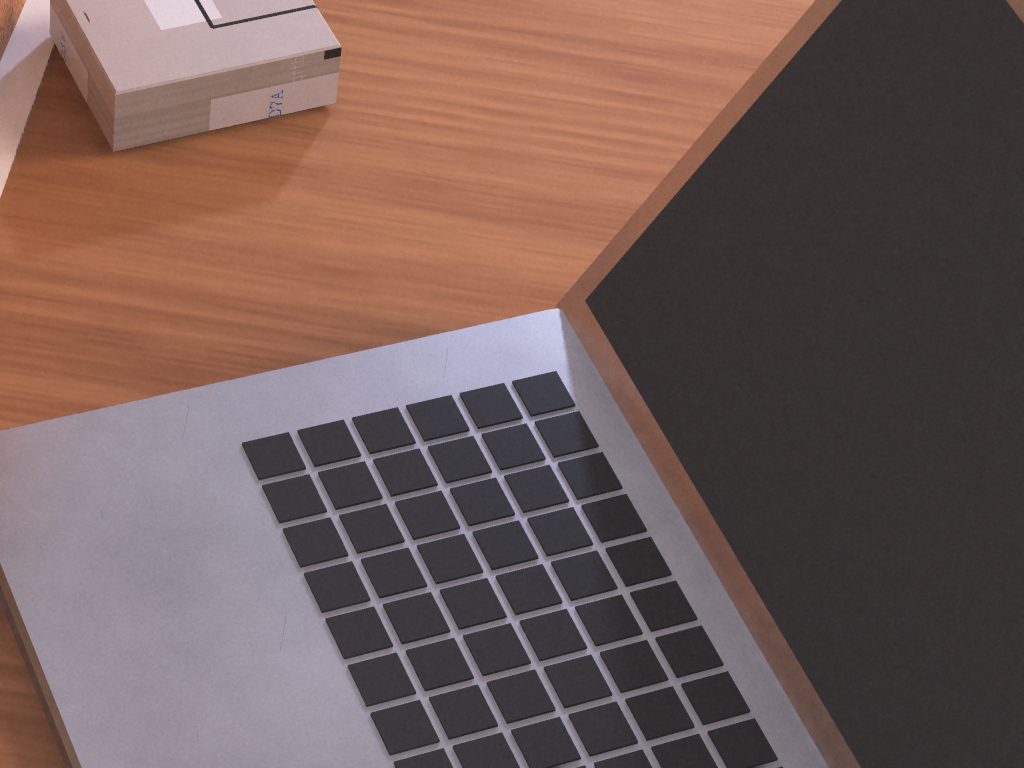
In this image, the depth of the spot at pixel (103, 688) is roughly 941 mm.
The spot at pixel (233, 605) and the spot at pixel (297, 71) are 240 mm apart.
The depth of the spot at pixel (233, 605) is 968 mm.
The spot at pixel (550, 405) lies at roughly 1041 mm from the camera.
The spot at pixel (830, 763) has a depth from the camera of 952 mm.
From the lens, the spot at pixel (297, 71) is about 1127 mm away.
